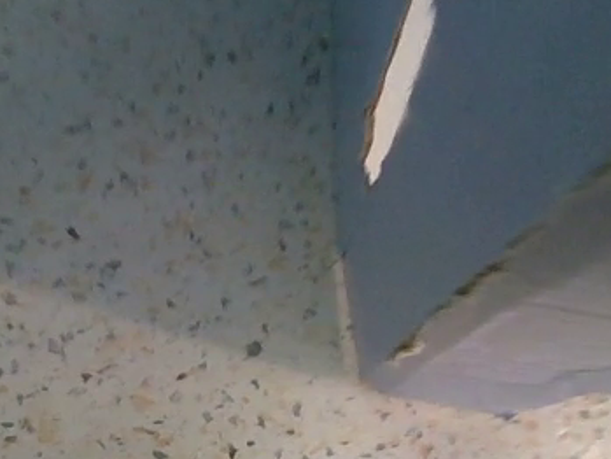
Prompt: quick q: the surface at (424, 456) under 0.2m from the cam?
Response: yes

Prompt: Depth ordering question: the surface at (268, 214) in front of the surface at (91, 372) relative to the camera?
Response: no

Prompt: From the viewpoint of this shot, is the surface at (291, 347) under 0.2m away?
Response: yes

Prompt: Find the depth of the surface at (2, 169).
Response: It's about 0.151m away.

Prompt: Please report the distance between the lens and the surface at (251, 211).
Response: I'd say 0.161m.

Prompt: What's the distance to the surface at (471, 412) from the camera position?
Response: That's 0.156m.

